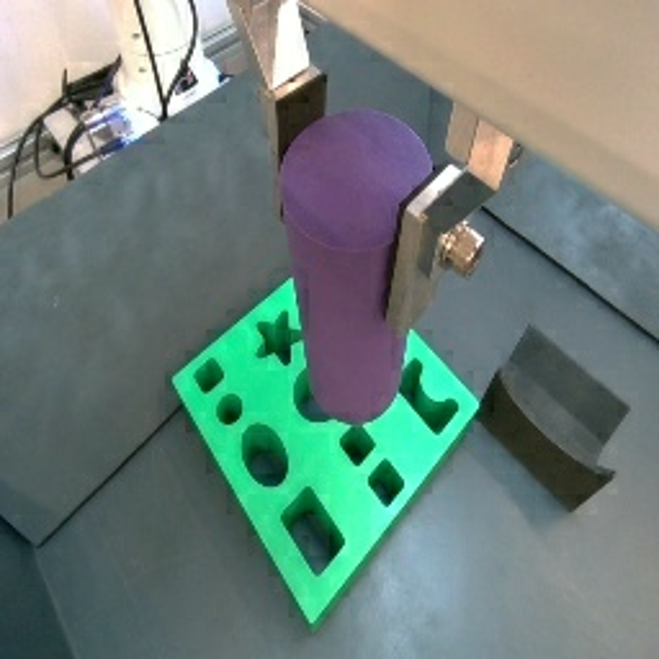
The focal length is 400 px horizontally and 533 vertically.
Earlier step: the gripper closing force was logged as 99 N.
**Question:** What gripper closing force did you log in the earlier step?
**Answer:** 99 N

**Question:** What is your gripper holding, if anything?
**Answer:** It is holding a purple cylinder.

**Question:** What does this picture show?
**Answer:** It shows a robot gripper with a purple cylinder over a green shape-sorting board, with a dark curved block nearby.

**Question:** Tell me: the dark brown notched block near column 554, row 413 or the spot at column 232, row 583, which is nearer the camera?
**Answer:** The spot at column 232, row 583.

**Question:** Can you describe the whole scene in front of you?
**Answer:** A purple cylinder is held upright between two metal gripper fingers above a green board with holes of various shapes, including a star and an oval. A dark block with a curved side lies to the right on a dark grey surface. At the upper left, white equipment and black cables are visible in the background.

**Question:** how far between the green block near column 191, row 387 and the dark brown notched block near column 554, row 413
Use mm.
**Answer:** 400 mm.

